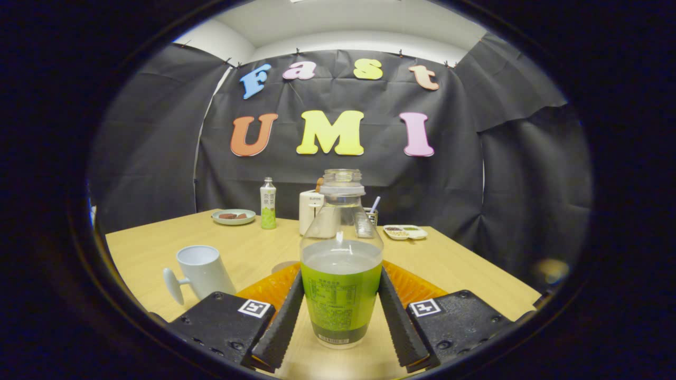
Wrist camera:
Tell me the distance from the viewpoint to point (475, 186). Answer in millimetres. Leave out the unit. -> 725
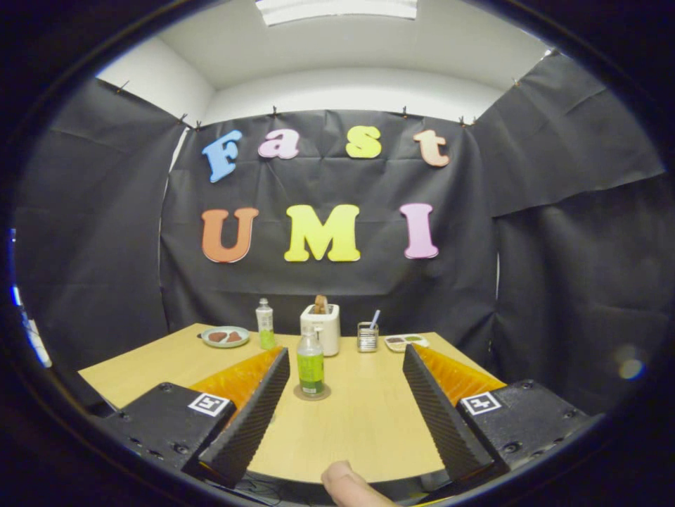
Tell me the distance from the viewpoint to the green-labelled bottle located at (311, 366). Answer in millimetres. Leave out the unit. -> 463
